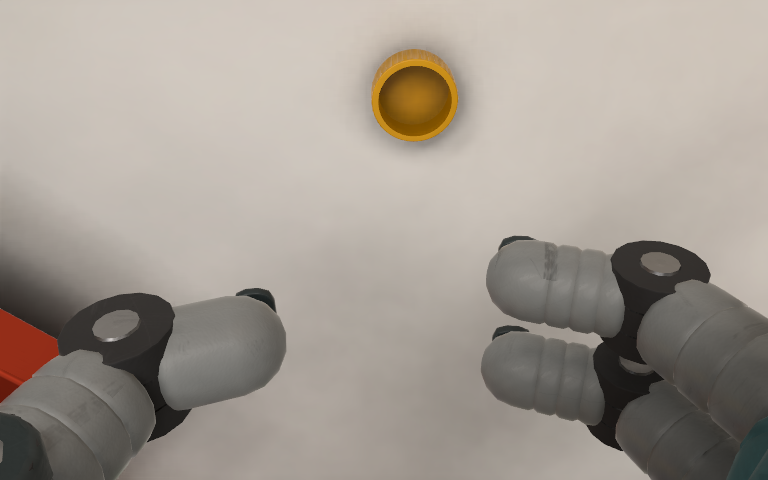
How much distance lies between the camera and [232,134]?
0.223 meters

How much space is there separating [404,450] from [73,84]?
217 millimetres

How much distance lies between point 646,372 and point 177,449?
254 millimetres

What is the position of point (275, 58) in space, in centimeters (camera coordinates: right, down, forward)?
(-3.5, -5.9, 20.9)

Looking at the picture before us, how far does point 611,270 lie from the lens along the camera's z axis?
11.1 cm

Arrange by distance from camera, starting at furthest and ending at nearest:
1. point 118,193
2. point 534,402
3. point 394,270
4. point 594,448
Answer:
1. point 594,448
2. point 394,270
3. point 118,193
4. point 534,402

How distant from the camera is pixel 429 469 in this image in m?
0.322

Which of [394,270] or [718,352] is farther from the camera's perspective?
[394,270]

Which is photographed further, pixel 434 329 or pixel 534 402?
pixel 434 329

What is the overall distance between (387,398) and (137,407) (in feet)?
0.640

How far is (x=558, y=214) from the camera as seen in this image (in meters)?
0.242

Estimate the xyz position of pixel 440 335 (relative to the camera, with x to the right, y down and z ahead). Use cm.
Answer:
(2.4, 4.1, 27.4)

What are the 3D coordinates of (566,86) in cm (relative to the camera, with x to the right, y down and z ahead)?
(6.2, -5.2, 21.5)

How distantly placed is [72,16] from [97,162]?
0.166 feet

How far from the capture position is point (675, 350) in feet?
0.329

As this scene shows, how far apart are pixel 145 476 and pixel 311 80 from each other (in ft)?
0.737

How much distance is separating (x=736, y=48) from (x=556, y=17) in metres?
0.061

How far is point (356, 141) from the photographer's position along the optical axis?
0.738 ft

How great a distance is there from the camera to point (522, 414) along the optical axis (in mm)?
301

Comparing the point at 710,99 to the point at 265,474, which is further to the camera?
the point at 265,474

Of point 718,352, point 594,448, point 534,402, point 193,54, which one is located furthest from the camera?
point 594,448

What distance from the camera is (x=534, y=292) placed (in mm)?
114

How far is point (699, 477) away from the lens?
0.342 feet
